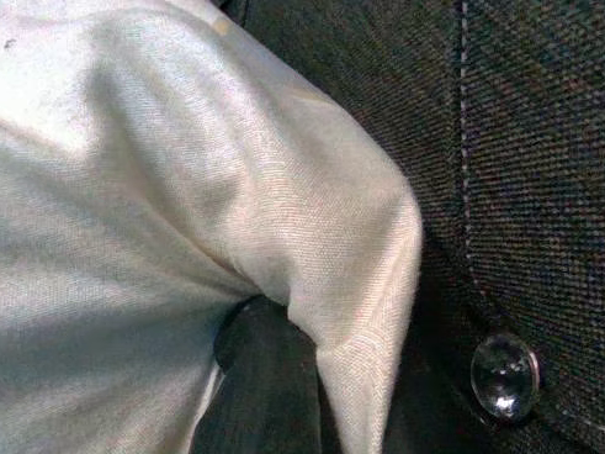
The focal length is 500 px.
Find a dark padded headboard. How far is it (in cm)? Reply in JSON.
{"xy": [579, 160], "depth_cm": 6.2}
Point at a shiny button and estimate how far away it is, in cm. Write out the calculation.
Pixel: (504, 374)
Edge pixels: (505, 332), (505, 421)
Apparent size = 421 - 332 = 89 px
Actual size ~ 1.4 cm
Distance = focal length * actual size / apparent size = 500 * 1.4 / 89 = 7.9 cm
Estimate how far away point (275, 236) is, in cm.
7.2
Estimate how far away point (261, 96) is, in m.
0.075
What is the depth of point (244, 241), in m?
0.076
